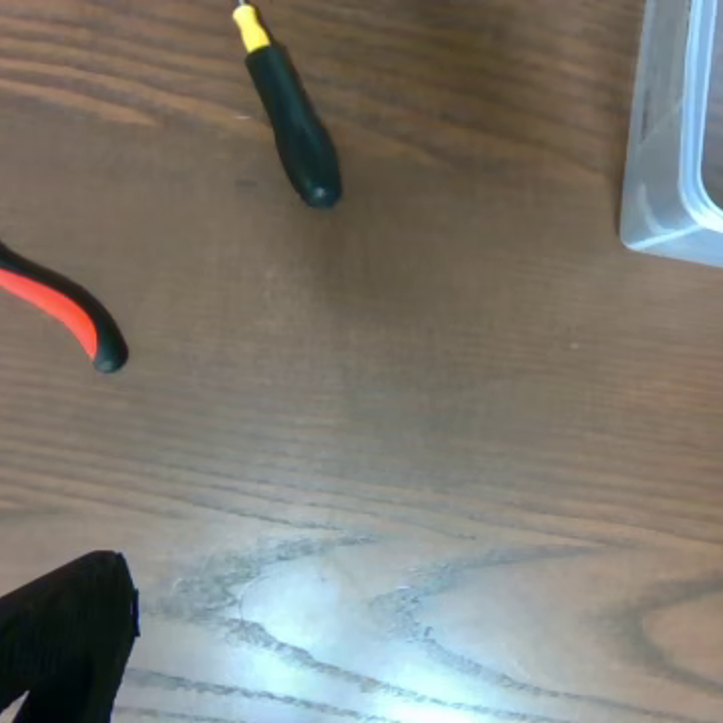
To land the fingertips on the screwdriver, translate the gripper 7 cm to the left, 3 cm up and 24 cm forward.
